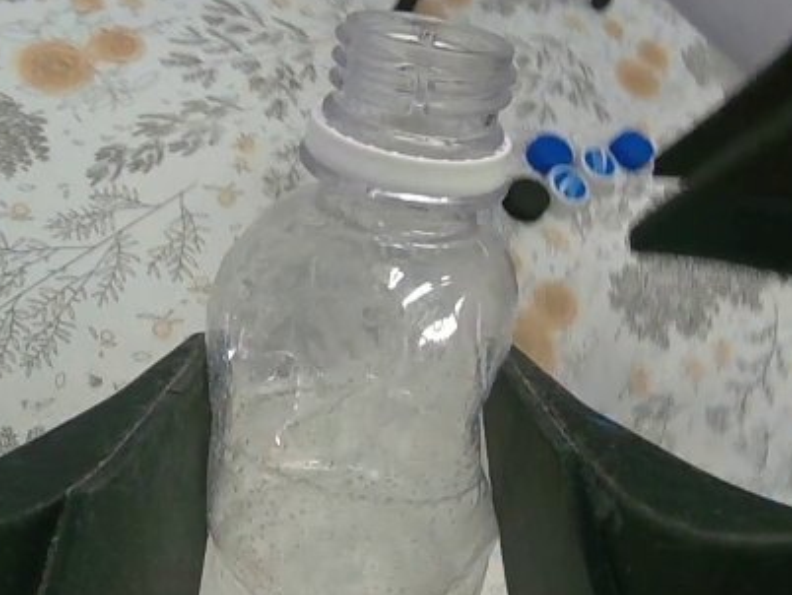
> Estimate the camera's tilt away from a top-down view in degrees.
34
